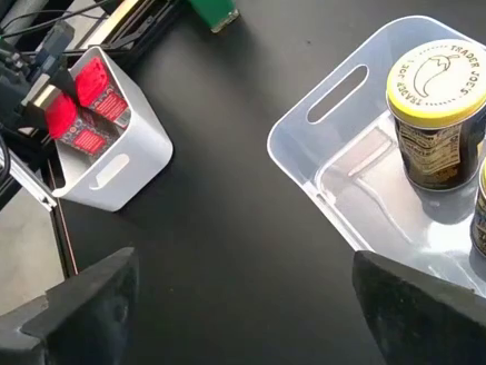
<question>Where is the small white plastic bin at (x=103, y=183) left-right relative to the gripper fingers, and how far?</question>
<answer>Left by 0.136 m</answer>
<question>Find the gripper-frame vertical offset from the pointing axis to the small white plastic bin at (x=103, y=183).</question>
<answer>Down by 0.067 m</answer>
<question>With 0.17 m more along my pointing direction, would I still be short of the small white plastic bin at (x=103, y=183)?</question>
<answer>Yep</answer>
